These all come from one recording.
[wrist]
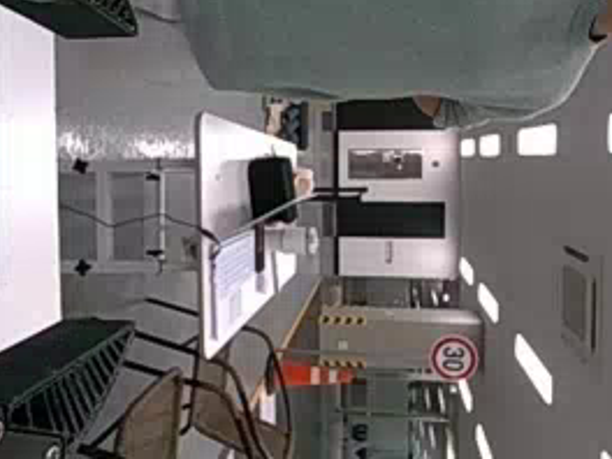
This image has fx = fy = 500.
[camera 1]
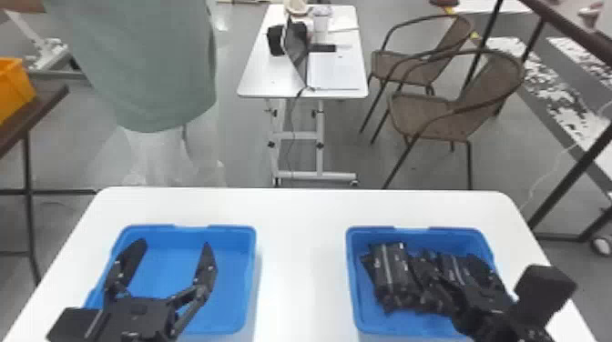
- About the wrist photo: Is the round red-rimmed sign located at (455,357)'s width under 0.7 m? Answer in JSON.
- {"answer": true}
